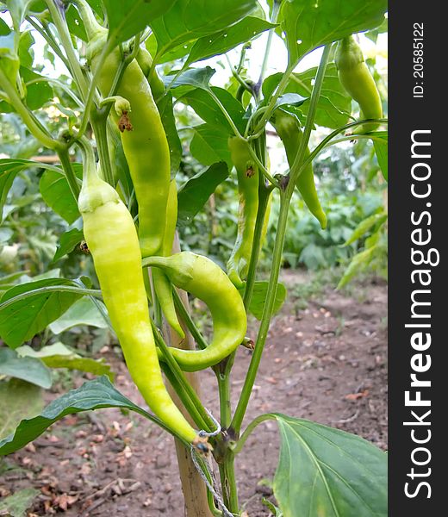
Operator: The green chili pepper at column 127, row 294 — how long is it? Round it.
Robot: 14 centimeters.
Operator: Which lies at a shorter distance from the camera: the green chili pepper at column 127, row 294 or the plant stem at column 279, row 252?
Robot: The green chili pepper.
Operator: Q: distance between the plant stem at column 279, row 252 and the green chili pepper at column 127, row 294? Round it.
Robot: 11 centimeters.
